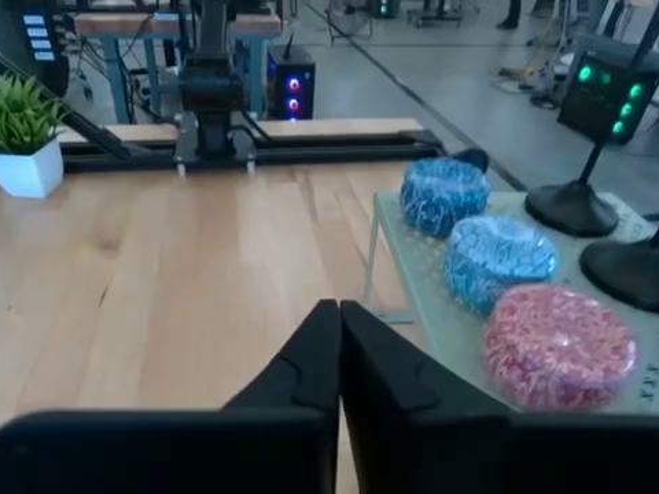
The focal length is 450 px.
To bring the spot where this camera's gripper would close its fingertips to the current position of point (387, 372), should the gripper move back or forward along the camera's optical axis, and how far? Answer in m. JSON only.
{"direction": "back", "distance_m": 0.040}

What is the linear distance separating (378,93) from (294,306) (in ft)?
11.687

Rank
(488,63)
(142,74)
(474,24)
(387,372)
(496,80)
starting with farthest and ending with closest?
1. (474,24)
2. (488,63)
3. (496,80)
4. (142,74)
5. (387,372)

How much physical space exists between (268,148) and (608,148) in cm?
309.5

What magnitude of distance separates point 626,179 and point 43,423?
3243mm

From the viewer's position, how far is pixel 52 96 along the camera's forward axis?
0.582 meters

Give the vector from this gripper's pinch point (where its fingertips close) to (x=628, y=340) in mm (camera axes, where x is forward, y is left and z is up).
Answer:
(101, -132, -25)

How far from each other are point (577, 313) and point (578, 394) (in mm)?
42

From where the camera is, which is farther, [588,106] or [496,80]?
[496,80]

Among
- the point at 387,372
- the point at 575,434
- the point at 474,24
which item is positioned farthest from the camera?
the point at 474,24

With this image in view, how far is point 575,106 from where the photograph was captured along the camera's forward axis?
3.306m

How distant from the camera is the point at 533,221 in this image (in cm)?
36.4

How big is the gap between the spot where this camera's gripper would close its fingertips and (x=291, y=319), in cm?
34.1

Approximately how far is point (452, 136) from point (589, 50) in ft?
3.836

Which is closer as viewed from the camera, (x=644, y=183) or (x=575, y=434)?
(x=575, y=434)

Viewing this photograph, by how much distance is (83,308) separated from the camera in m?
0.433

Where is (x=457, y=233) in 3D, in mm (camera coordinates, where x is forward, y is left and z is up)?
(277, -78, 8)

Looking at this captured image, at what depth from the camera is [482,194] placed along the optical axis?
0.322m

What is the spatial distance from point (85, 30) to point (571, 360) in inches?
75.27

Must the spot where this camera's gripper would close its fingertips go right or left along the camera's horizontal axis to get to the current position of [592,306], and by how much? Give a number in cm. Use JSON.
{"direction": "right", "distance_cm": 12.6}

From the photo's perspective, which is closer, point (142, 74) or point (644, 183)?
point (644, 183)

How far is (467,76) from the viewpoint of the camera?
169.81 inches

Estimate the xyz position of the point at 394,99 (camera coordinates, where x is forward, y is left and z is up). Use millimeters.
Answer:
(3658, -525, 1202)

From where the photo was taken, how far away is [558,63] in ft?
13.430

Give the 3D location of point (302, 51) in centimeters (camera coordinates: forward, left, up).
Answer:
(284.7, 17.6, 125.9)

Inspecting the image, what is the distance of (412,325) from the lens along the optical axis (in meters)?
0.449

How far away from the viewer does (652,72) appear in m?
2.886
